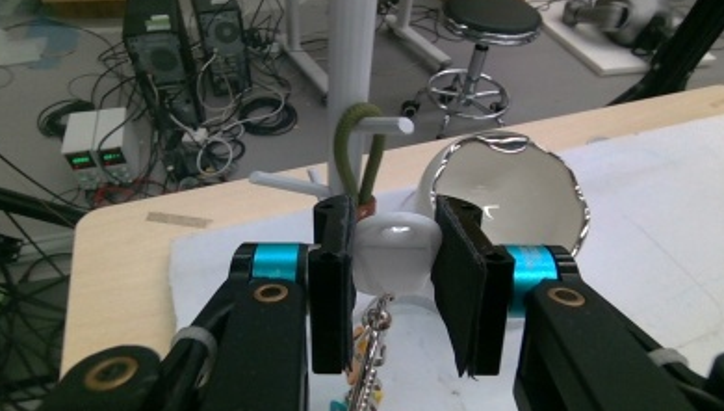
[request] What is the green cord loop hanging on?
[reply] A peg on the white stand
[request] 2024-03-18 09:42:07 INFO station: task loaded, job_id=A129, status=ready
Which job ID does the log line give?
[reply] The job ID is A129.
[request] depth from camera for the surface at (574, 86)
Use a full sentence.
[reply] In this image, the depth of the surface at (574, 86) is roughly 1.90m.
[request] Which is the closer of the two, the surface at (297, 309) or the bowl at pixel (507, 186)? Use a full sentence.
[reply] The nearer to the camera, of the surface at (297, 309) and the bowl at pixel (507, 186), is the surface at (297, 309).
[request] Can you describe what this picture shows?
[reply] A black robot gripper holds a small white object with a chain below it over a table, with a white bowl, a pegged stand and lab equipment around it.
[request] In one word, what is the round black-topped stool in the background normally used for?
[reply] Sitting
